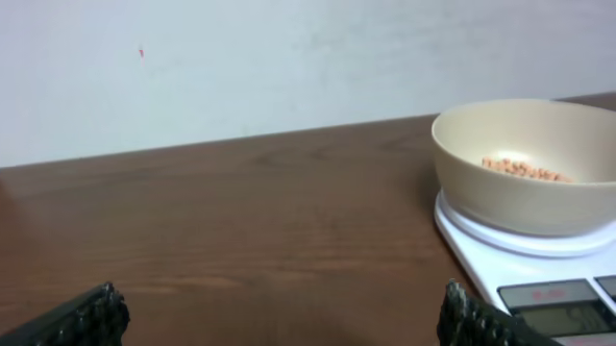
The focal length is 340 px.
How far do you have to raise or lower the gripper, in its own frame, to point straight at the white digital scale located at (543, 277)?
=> Down by 10.2 centimeters.
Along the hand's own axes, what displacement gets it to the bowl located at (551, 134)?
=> Right by 26.5 centimeters, then down by 2.7 centimeters, then forward by 25.2 centimeters.
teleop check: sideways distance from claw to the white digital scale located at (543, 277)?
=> Right by 19.8 centimeters.
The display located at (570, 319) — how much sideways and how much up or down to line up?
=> Right by 19.6 centimeters, then down by 11.0 centimeters.
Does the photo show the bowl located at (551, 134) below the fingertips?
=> No.
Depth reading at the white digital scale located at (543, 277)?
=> 25.5 centimeters.
